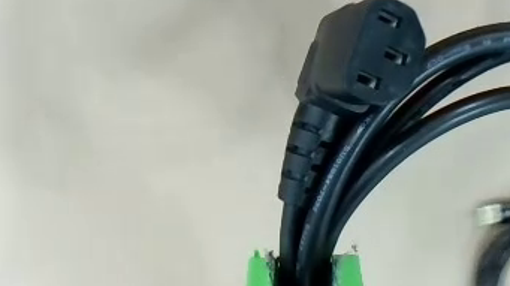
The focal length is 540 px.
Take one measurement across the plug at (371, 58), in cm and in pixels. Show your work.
Actual size ≈ 2.7 cm
Endpoints: (316, 38), (416, 75)
Size in the image = √((416 - 316)² + (75 - 38)²) = 107 px
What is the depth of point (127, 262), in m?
0.373
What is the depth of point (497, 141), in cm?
35.8
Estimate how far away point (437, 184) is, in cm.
36.4
